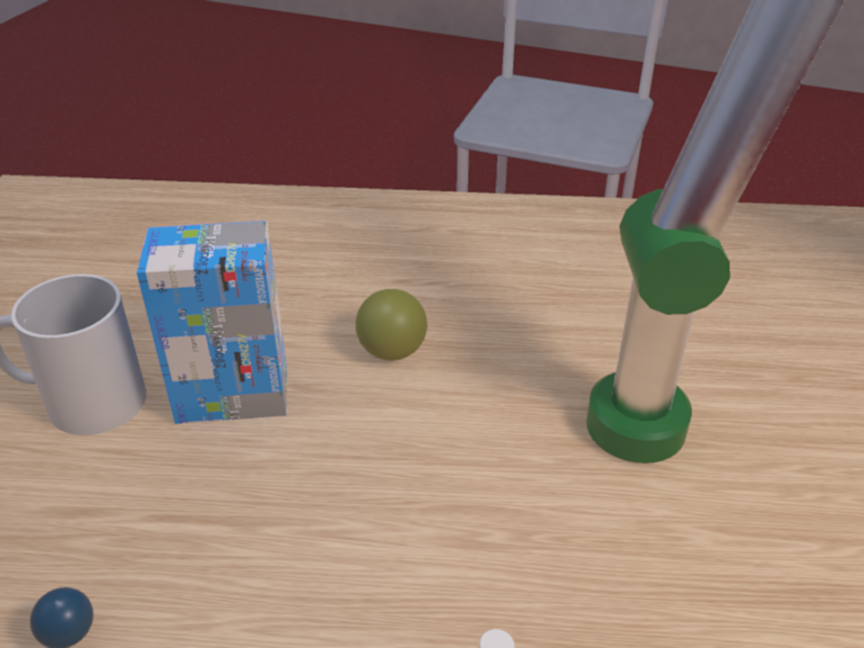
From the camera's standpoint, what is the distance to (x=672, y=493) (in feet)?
2.33

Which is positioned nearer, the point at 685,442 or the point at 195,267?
the point at 195,267

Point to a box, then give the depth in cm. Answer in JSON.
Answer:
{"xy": [215, 319], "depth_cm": 70.2}

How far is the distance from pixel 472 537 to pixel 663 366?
0.20 m

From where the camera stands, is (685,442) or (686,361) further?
(686,361)

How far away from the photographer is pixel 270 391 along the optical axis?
2.481 ft

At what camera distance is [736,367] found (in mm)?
827

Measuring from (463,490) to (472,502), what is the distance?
1.5 cm

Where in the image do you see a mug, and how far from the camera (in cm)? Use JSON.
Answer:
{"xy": [80, 363], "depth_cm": 71.0}

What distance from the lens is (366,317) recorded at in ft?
2.62

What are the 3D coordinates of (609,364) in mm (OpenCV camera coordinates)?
(166, 37, 831)

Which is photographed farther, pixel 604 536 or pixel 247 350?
pixel 247 350

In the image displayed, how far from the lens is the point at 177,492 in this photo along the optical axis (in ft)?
2.33

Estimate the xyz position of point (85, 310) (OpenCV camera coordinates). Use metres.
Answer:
(-0.302, -0.012, 0.775)

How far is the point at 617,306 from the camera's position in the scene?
0.90 m

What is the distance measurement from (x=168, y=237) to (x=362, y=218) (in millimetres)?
353

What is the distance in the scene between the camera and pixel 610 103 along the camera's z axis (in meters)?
2.35

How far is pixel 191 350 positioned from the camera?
28.28 inches

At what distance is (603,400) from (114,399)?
411 millimetres
